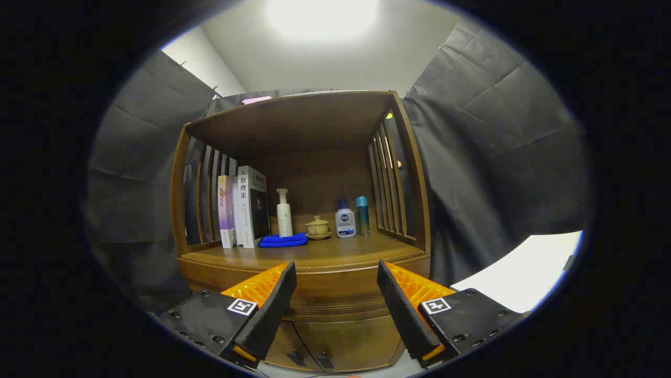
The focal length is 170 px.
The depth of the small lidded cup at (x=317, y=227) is fifty-two centimetres.
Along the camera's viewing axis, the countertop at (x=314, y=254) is thirty-five centimetres out.
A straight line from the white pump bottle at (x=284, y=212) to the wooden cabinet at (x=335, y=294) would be thirty-four centimetres long.
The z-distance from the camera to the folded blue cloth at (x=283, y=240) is forty-five centimetres.
